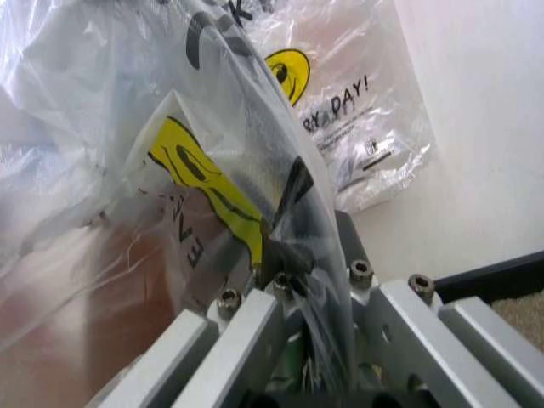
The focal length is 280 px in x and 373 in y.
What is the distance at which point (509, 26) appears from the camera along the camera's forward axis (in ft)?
0.987

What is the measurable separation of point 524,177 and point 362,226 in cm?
20.2

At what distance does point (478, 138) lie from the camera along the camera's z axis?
0.345 metres

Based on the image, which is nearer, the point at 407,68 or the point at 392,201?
the point at 407,68

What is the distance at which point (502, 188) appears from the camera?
0.357 m

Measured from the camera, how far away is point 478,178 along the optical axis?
36.0 centimetres

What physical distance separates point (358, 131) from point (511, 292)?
0.939 ft

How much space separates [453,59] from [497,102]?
6.7cm

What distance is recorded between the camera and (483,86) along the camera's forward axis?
0.325m

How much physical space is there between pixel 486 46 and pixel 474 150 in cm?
9.3

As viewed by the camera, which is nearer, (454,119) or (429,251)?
(454,119)

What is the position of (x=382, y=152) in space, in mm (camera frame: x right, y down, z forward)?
(148, -52, 361)

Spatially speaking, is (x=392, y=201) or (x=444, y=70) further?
(x=392, y=201)

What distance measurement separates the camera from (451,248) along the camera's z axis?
40.0 centimetres

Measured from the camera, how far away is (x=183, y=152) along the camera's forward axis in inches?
4.92

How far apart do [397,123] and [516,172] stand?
15.8cm

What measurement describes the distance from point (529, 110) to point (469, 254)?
0.157 metres

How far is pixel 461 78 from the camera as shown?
0.328m

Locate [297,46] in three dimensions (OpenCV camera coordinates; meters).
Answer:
(0.035, -0.152, 0.351)

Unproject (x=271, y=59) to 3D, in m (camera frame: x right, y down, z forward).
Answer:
(0.003, -0.144, 0.361)

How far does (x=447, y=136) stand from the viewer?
352 millimetres
